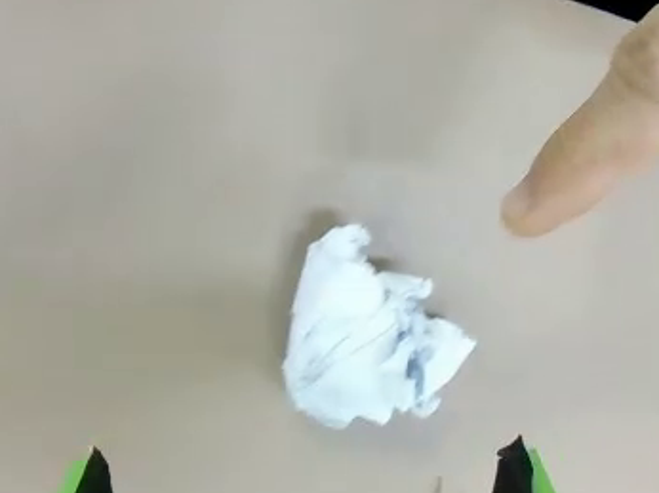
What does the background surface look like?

Plain, smooth, beige-grey surface

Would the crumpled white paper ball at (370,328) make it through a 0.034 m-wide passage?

No

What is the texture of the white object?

It is crumpled and wrinkled, with uneven folds.

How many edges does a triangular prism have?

Nine edges

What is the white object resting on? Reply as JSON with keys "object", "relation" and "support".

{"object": "white object", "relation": "on", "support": "plain surface"}

